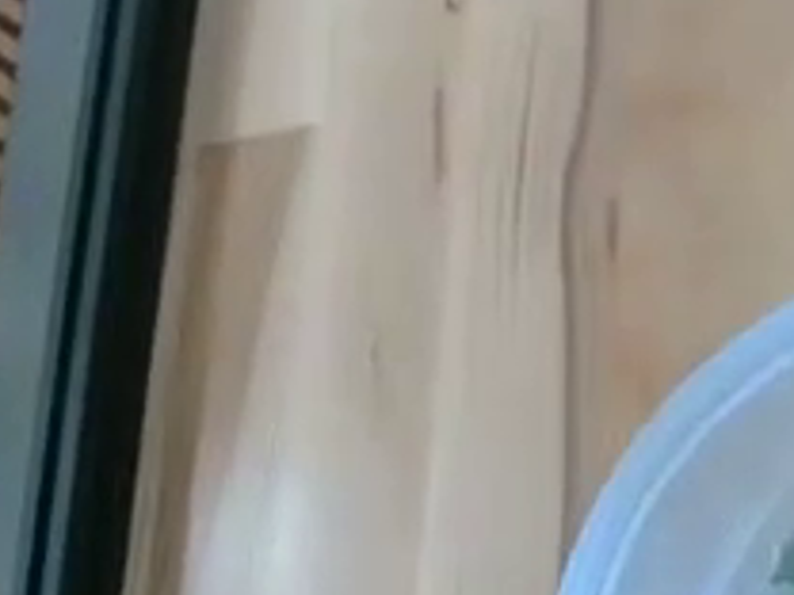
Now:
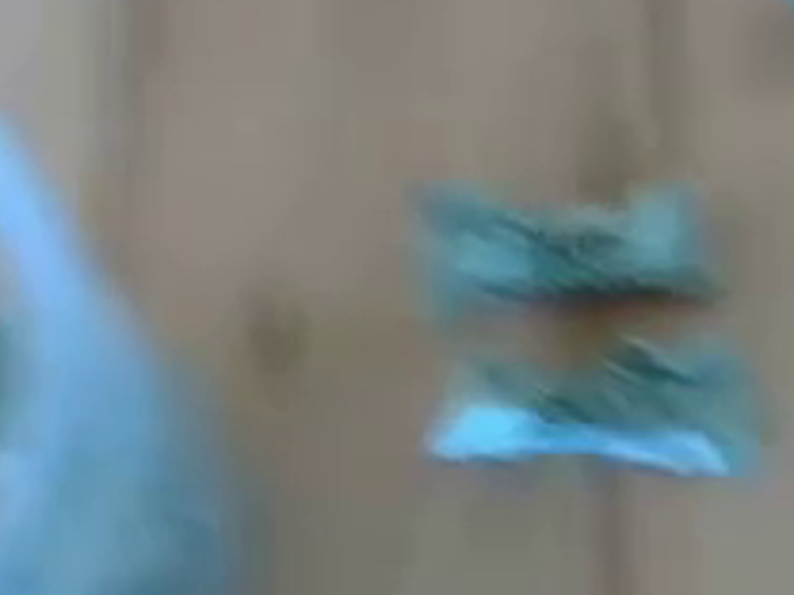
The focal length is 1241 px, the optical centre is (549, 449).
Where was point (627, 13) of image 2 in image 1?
out of view
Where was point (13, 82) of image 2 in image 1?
out of view
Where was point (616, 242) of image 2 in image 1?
out of view
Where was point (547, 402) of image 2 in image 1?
out of view
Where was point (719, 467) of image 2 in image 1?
out of view
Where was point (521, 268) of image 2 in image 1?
out of view
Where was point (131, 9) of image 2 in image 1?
out of view
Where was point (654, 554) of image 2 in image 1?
out of view
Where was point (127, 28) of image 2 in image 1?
out of view
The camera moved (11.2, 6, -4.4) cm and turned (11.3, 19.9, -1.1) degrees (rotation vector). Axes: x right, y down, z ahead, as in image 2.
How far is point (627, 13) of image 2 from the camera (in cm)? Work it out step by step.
Match in image 1: out of view, so can't triangulate
Depth: about 25.8 cm
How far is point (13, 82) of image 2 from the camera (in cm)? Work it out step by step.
Match in image 1: out of view, so can't triangulate
Depth: about 29.1 cm
